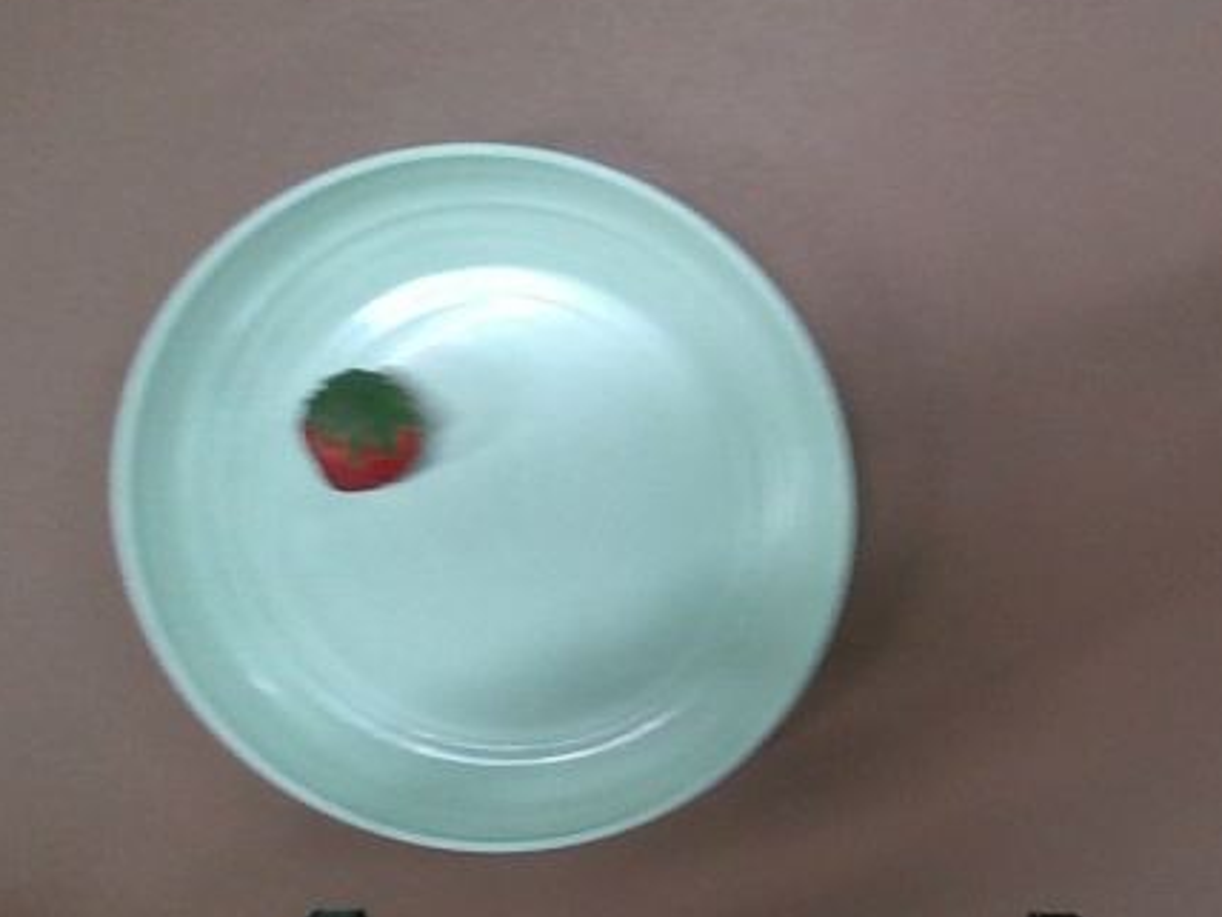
Q: how wide the plate is?
A: 199 mm
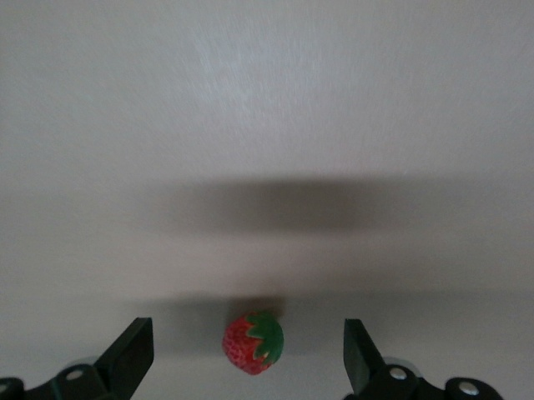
Q: how wide the berry is?
A: 32 mm
